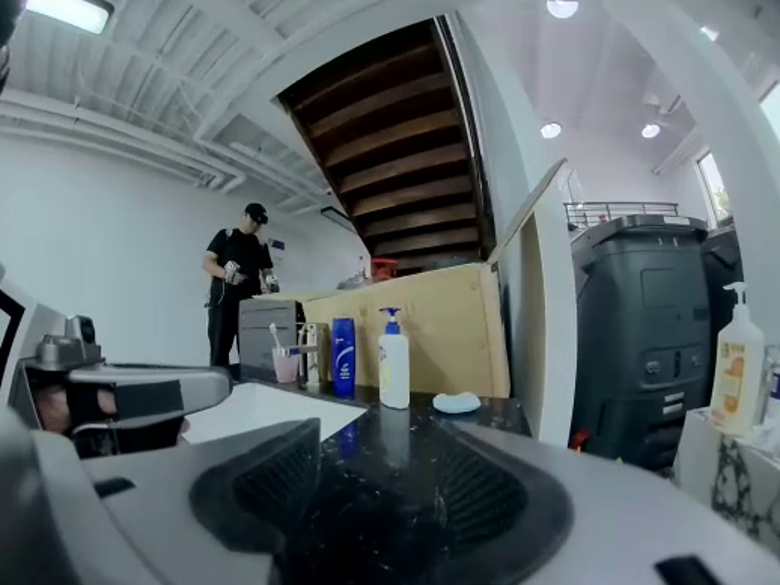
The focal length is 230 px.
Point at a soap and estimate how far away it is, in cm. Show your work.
Pixel: (457, 403)
Edge pixels: (432, 403), (481, 403)
Apparent span = 481 - 432 = 49 px
Actual span ~ 9.0 cm
Distance from the camera = focal length * actual span / apparent span = 230 * 9.0 / 49 = 42.2 cm
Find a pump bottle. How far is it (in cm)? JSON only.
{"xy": [393, 362], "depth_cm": 43.7}
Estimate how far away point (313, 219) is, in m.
3.666
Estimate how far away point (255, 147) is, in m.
1.966
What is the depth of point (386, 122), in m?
1.546
